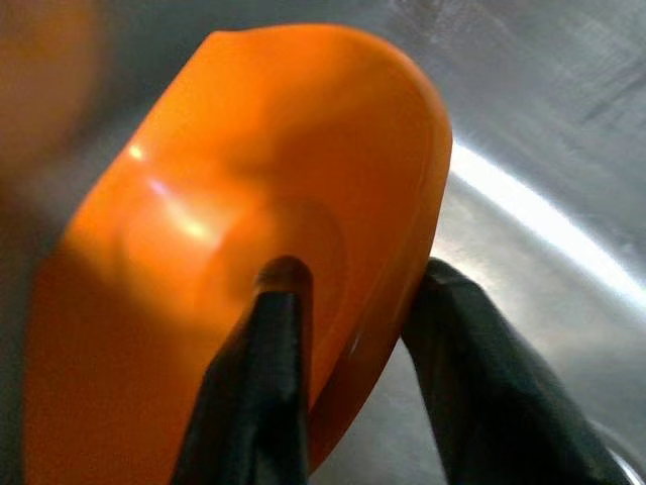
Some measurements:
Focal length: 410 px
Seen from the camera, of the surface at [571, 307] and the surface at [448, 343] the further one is the surface at [571, 307].
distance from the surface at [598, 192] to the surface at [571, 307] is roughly 7.7 centimetres
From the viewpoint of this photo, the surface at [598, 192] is 25.8 centimetres away.
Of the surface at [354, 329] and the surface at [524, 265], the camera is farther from the surface at [524, 265].
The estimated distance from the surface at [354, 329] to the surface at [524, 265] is 23.7 centimetres.
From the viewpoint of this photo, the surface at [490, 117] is 26.9 centimetres away.
